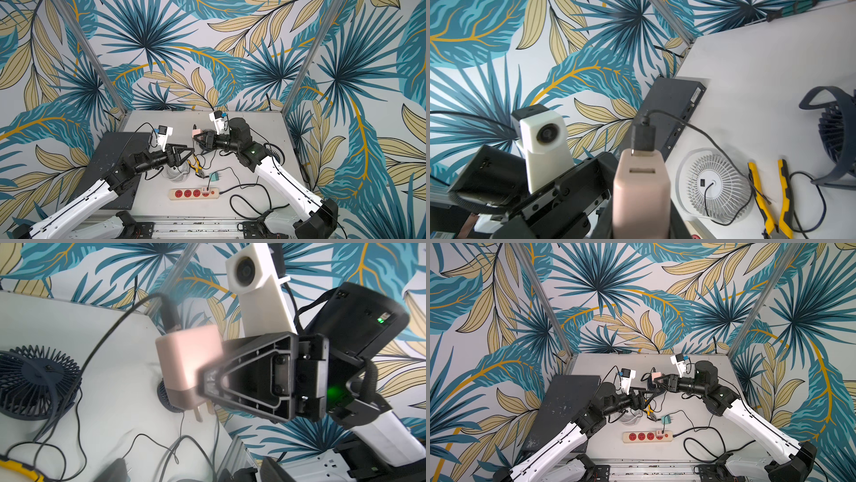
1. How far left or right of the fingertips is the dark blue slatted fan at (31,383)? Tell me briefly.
Approximately 27.8 cm left.
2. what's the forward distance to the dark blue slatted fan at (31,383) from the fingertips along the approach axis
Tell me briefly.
Estimated 17.9 cm.
